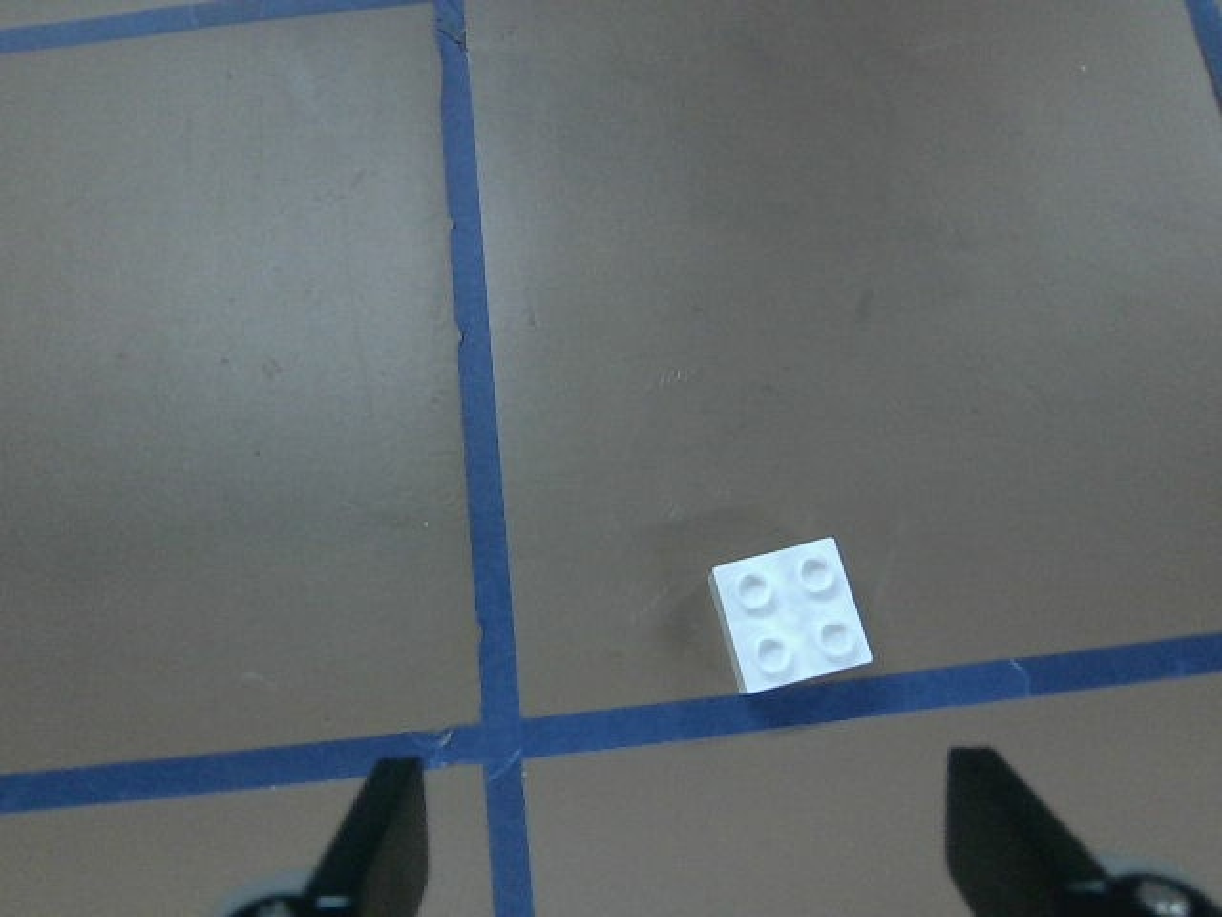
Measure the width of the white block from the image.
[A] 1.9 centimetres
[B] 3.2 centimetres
B
